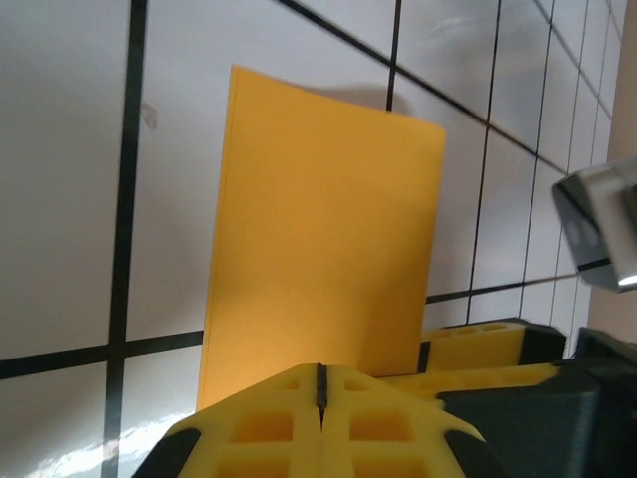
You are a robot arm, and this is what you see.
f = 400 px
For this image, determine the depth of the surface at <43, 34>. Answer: approx. 77 millimetres
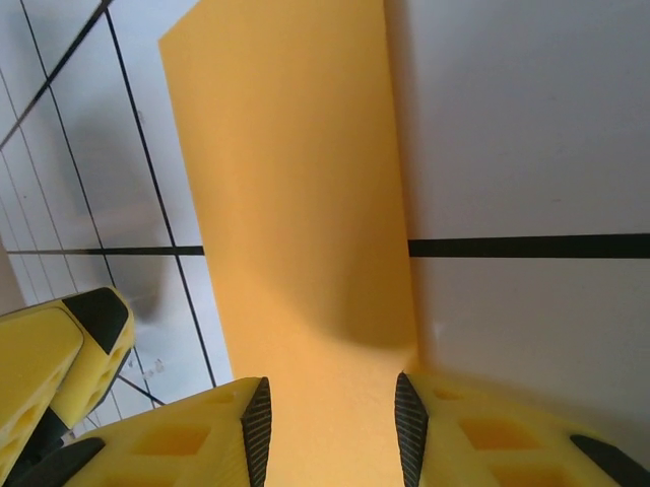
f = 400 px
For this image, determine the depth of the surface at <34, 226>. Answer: approx. 363 millimetres
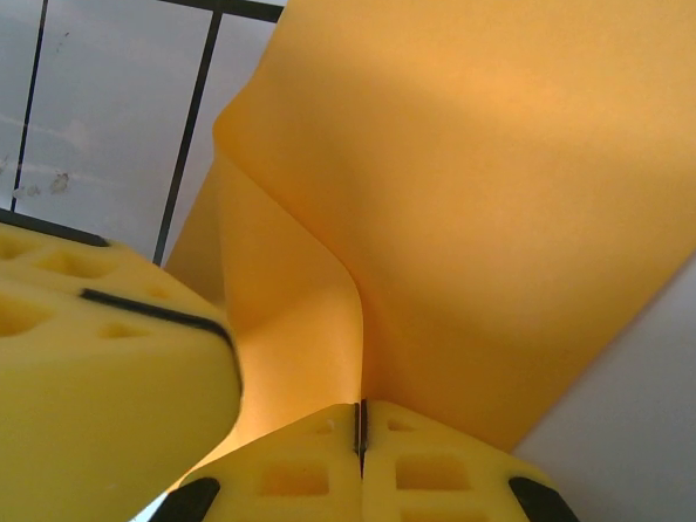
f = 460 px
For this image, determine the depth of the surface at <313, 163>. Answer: approx. 101 millimetres
